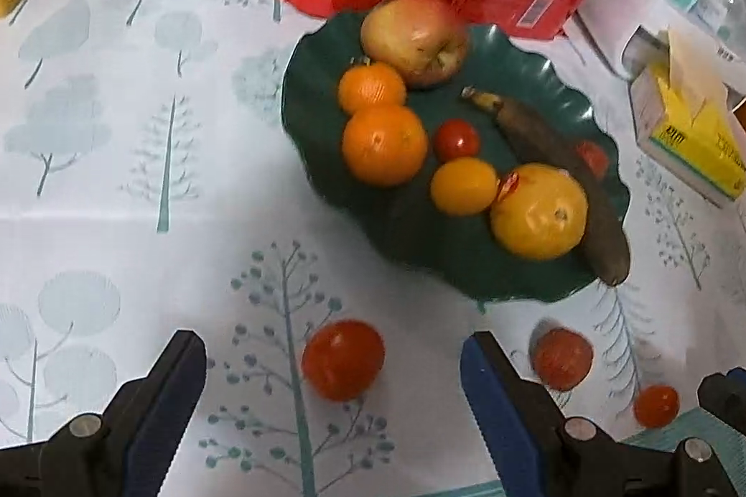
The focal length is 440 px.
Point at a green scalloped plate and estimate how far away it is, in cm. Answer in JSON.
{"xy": [400, 220], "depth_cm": 23.2}
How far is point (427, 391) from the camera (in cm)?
19.8
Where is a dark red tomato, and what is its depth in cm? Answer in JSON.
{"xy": [344, 355], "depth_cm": 17.4}
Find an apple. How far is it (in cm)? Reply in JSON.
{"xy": [416, 35], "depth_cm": 24.8}
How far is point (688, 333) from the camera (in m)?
0.243
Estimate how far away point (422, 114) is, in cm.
28.2
